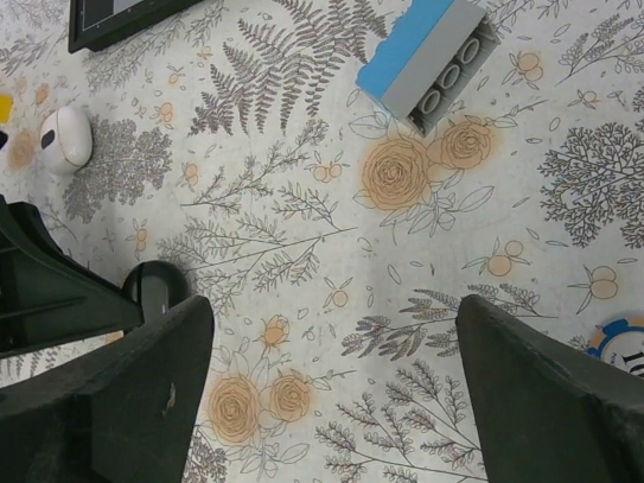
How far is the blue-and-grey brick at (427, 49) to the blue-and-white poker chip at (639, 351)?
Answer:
roughly 17.2cm
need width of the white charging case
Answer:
Around 4.0cm across.
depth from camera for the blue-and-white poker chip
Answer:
22.2cm.
